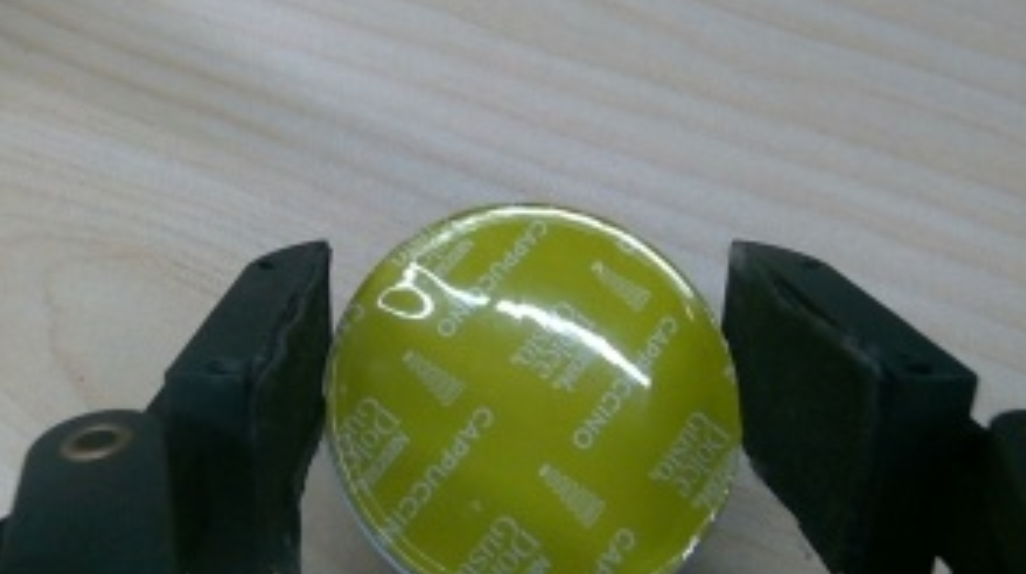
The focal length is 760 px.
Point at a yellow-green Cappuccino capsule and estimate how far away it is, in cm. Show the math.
Position in the image: (537, 411)
Opposite edges: (330, 414), (737, 414)
Apparent size = 737 − 330 = 407 px
Actual size ≈ 4.4 cm
Depth = focal length × actual size ÷ apparent size = 760 × 4.4 ÷ 407 = 8.2 cm
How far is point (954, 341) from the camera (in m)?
0.134
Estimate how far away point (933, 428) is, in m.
0.066
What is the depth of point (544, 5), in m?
0.166
